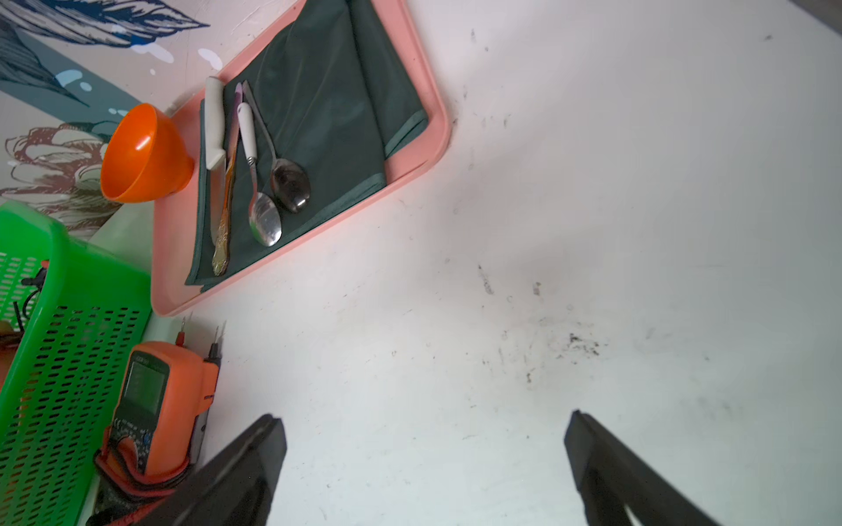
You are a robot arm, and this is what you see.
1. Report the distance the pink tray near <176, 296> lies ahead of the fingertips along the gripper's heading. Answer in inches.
8.7
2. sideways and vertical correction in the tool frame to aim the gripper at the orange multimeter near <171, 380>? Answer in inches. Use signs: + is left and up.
(8.4, -4.3)
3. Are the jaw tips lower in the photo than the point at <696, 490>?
no
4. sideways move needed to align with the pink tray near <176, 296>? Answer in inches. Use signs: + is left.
11.2
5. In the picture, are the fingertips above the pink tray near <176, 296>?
no
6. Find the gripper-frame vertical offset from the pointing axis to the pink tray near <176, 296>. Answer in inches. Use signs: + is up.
-3.9
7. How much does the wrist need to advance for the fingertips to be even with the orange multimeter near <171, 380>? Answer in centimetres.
11.6
